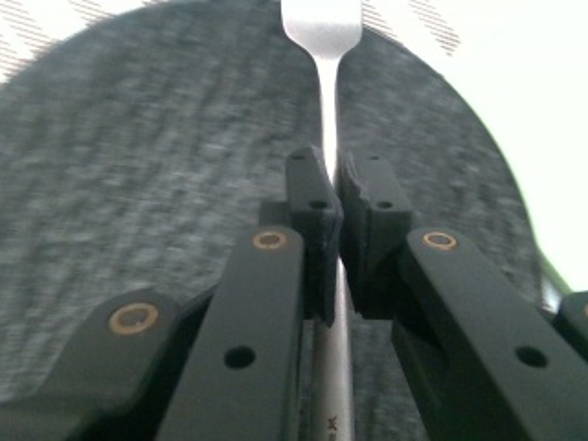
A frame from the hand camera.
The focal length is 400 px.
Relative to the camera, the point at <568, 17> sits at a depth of 17.6 centimeters.
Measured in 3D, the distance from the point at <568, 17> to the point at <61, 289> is 23.8 centimeters.
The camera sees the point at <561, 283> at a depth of 16.7 centimeters.
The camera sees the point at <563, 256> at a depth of 16.5 centimeters.
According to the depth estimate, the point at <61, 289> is 13.7 centimeters from the camera.
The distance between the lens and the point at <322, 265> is 8.8 centimeters.
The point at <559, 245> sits 16.6 centimeters from the camera.
